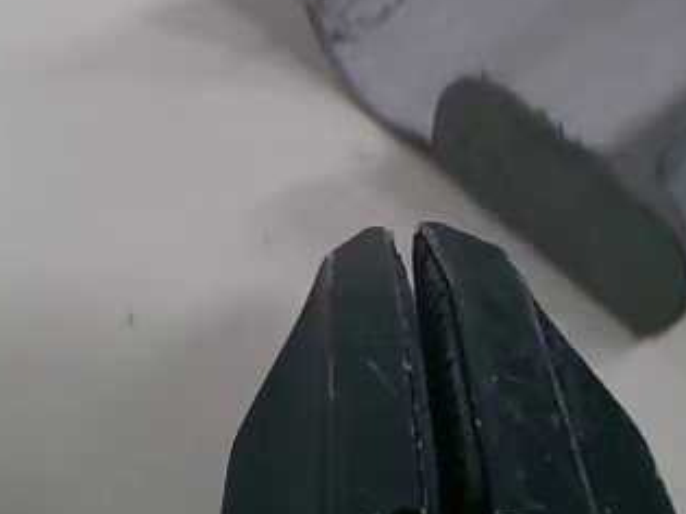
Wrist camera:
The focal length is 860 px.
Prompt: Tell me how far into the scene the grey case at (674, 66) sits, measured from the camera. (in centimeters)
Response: 17.5 centimeters.

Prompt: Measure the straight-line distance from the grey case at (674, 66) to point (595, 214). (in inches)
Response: 2.3 inches.

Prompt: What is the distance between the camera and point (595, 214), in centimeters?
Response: 13.6 centimeters.

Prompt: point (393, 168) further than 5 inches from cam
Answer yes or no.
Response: Yes.

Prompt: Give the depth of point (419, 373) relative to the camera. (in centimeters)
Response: 7.0 centimeters.

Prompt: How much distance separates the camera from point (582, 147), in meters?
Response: 0.132 meters.

